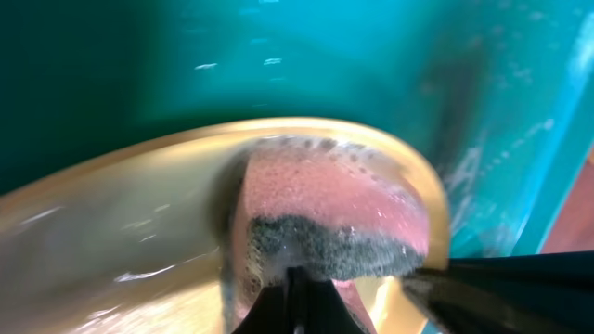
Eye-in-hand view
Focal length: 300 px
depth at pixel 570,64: 170 mm
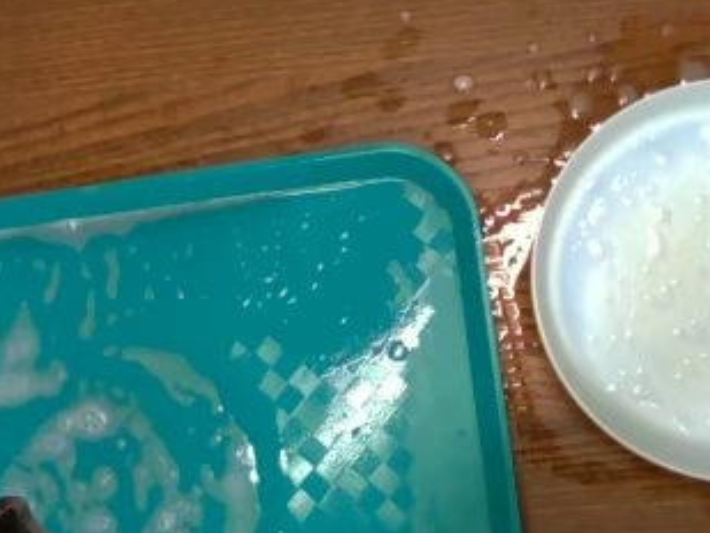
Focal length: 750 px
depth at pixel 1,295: 420 mm
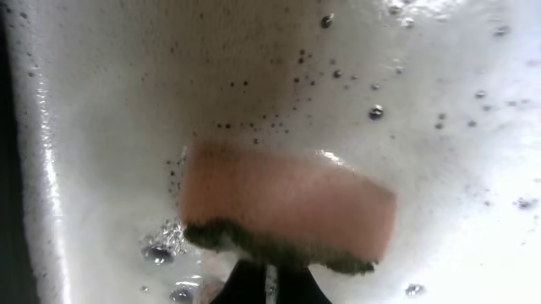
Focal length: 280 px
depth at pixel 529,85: 63 mm
